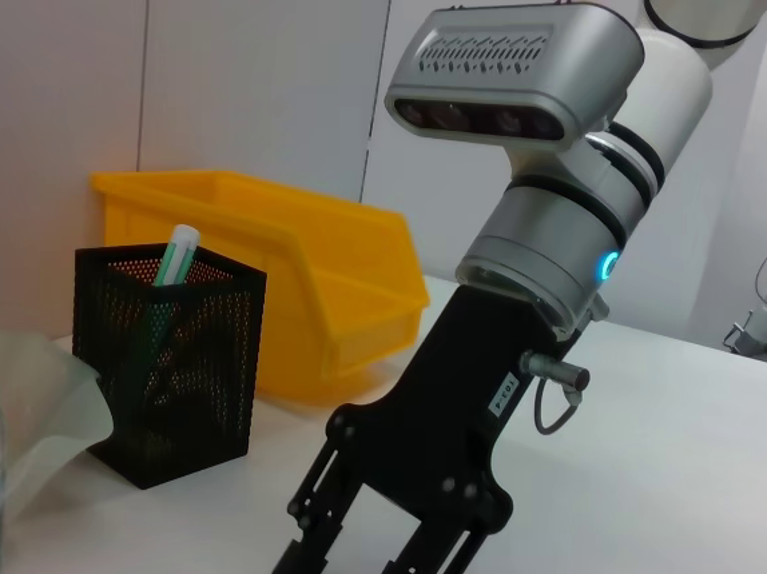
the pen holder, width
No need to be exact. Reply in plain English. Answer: Just about 9 cm.
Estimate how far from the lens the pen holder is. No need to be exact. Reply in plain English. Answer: About 41 cm from the camera.
